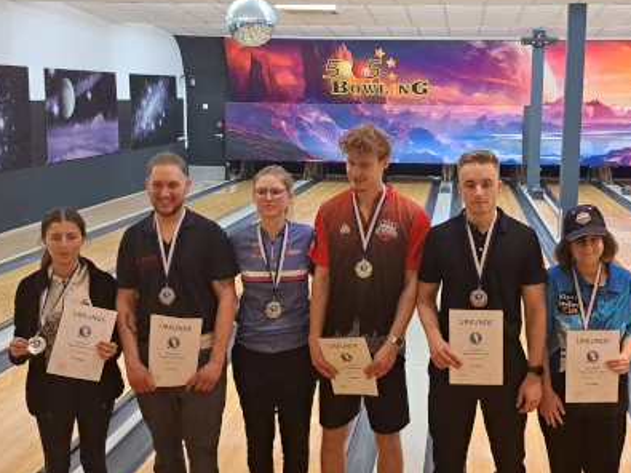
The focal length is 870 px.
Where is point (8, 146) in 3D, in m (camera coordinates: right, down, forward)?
(-3.68, -1.09, 11.03)

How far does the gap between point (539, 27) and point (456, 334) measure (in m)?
12.7

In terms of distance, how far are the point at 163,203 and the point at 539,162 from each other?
13.5 m

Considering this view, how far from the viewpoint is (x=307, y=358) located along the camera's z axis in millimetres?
3047

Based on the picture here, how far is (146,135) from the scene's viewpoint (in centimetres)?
1614

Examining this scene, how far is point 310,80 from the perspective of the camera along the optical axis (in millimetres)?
18242

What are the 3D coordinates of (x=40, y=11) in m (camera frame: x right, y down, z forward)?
(-3.60, -2.96, 12.03)

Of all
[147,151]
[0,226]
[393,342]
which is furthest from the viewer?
[147,151]

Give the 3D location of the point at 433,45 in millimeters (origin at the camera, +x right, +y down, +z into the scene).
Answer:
(2417, -3873, 17681)

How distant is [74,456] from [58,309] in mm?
1528

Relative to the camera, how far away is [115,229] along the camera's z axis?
11.6 m

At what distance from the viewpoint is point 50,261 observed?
307 cm

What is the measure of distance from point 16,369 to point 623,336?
4129mm

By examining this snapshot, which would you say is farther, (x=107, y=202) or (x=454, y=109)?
(x=454, y=109)

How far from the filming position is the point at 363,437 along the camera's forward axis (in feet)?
15.0

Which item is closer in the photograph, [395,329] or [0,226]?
[395,329]

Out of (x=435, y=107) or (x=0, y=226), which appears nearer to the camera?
(x=0, y=226)

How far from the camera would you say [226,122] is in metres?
17.9

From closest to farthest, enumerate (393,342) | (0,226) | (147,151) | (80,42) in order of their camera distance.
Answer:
(393,342) < (0,226) < (80,42) < (147,151)

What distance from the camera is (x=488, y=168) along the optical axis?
278 centimetres

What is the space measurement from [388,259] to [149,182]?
0.84 metres

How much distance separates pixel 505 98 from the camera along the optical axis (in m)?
17.7

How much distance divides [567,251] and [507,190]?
13872 millimetres
